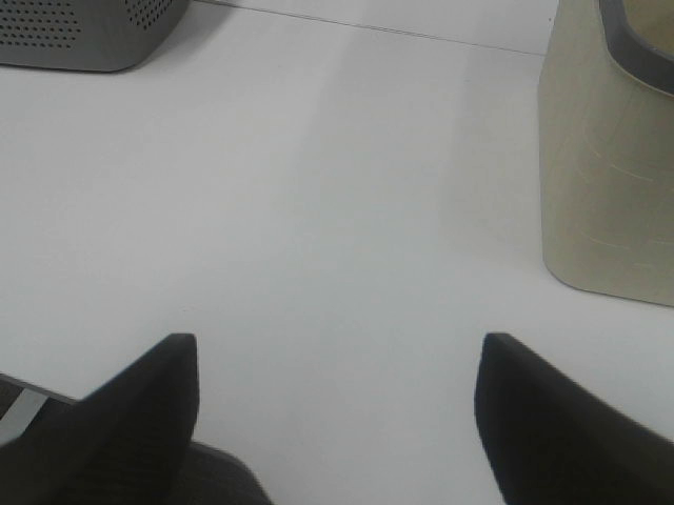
* **beige bin pixel:** (611, 179)
* **the point at (167, 478) z-depth:** 0.102 metres
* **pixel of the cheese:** can't see any cheese
